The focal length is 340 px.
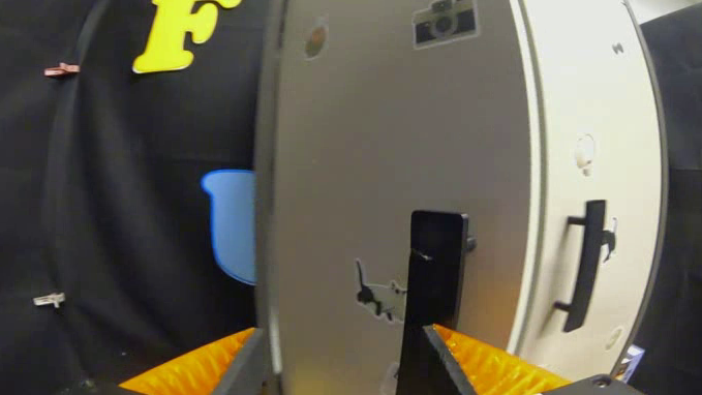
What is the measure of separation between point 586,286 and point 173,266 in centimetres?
85.5

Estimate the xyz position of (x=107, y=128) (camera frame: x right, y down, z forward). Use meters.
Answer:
(-0.646, -0.195, 0.683)

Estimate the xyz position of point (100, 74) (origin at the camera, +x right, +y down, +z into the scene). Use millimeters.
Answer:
(-700, -375, 665)

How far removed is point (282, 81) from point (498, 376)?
1.166 ft

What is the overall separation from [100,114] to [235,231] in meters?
0.525

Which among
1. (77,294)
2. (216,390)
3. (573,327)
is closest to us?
(216,390)

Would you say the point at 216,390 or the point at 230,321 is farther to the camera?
the point at 230,321

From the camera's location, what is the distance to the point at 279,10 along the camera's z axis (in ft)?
1.081

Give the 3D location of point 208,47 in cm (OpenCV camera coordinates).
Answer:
(-38.1, -45.0, 73.7)

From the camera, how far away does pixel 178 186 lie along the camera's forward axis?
29.52 inches

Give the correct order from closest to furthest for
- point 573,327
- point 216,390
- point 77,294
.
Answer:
point 216,390, point 573,327, point 77,294

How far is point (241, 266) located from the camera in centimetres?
78.7

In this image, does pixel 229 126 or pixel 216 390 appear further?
pixel 229 126

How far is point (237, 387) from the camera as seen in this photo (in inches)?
3.73

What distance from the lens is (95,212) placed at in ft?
2.250

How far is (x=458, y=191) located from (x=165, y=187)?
75.9cm

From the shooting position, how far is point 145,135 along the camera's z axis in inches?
28.33

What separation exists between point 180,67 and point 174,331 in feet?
2.678

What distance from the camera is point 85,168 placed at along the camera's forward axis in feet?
2.209

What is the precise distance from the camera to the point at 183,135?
0.743m

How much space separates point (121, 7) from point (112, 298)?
983mm

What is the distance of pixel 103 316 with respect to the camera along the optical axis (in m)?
0.682
